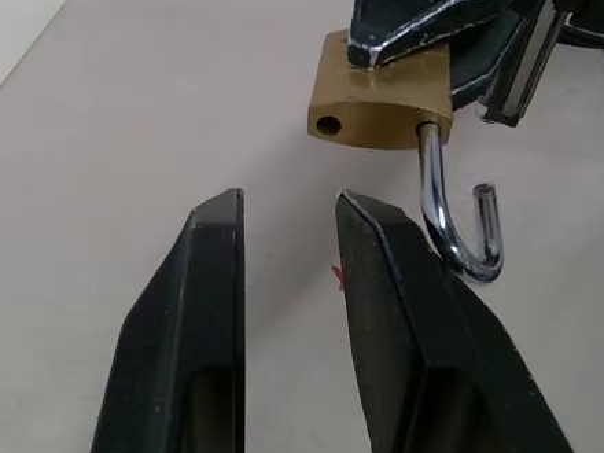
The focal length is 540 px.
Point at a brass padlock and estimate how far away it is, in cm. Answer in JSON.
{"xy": [361, 107], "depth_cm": 9.1}
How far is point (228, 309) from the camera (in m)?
0.066
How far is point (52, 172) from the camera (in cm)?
27.1
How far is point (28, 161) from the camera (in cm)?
27.5
